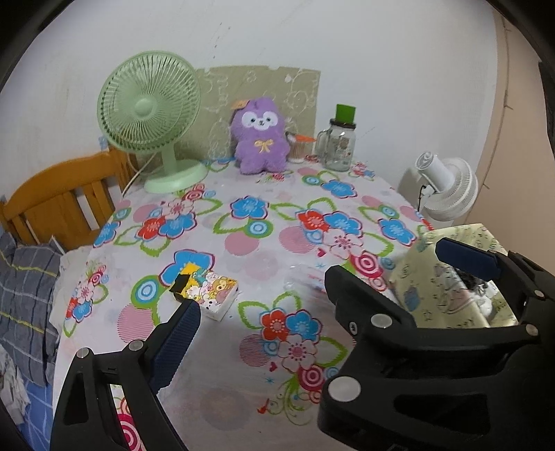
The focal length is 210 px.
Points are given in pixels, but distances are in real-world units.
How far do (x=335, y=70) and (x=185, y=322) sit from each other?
27.60 inches

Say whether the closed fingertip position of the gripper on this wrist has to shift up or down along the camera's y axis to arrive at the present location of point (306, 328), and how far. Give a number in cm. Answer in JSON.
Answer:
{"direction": "down", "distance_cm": 6.2}

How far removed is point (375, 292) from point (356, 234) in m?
0.295

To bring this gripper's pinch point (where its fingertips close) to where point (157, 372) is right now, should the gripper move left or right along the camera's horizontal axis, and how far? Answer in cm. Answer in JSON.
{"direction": "left", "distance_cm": 4.9}

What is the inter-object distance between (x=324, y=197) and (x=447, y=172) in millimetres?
583

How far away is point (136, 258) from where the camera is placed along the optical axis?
28.4 cm

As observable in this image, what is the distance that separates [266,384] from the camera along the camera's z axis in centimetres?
17.6

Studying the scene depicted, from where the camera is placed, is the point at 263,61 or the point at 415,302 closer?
the point at 415,302

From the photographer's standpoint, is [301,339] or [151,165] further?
[151,165]

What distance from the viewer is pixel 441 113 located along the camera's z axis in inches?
22.99

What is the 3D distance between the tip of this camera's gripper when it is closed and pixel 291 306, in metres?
0.124

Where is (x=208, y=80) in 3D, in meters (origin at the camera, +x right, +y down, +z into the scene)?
(-0.191, -0.436, 0.429)

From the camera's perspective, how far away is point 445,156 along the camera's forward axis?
2.429 feet

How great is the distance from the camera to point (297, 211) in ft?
1.289

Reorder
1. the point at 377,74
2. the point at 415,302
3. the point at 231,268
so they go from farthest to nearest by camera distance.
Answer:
the point at 377,74 > the point at 231,268 > the point at 415,302

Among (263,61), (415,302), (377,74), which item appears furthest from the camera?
(377,74)

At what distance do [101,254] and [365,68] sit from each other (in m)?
0.838

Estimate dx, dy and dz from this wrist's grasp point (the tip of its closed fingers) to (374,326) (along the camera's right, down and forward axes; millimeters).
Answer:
(30, -9, -72)

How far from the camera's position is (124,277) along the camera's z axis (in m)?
0.255

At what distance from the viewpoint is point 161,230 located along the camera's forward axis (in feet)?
1.105

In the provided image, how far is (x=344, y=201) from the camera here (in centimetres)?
43.3

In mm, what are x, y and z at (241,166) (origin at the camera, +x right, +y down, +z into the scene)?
(-95, -188, 499)

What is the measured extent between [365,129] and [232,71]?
46.7 cm

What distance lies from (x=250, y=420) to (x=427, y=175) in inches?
33.15

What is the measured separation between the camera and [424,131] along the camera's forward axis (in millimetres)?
643

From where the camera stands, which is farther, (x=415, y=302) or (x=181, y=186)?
(x=181, y=186)

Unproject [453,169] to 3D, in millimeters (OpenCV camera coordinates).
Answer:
(683, -286, 597)
